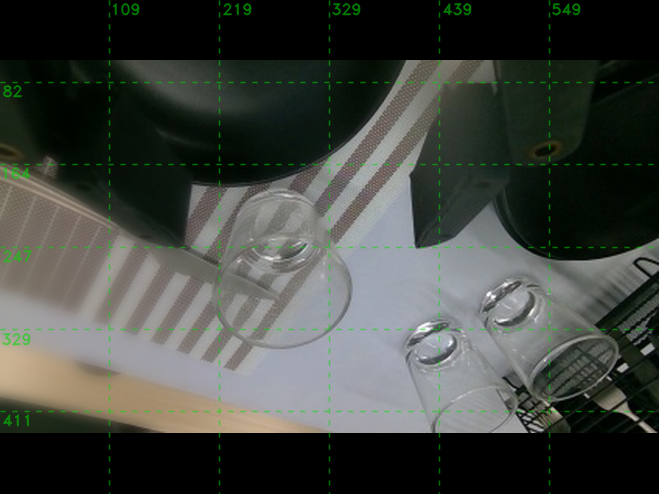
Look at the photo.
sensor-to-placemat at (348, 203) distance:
25.1 centimetres
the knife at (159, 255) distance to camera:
24.1 centimetres
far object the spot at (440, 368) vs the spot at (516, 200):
The spot at (440, 368)
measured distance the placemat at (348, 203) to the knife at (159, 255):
14.2 centimetres
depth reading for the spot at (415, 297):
30.7 centimetres
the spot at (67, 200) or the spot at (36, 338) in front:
The spot at (67, 200)
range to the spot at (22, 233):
22.2 centimetres
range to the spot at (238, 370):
31.5 centimetres
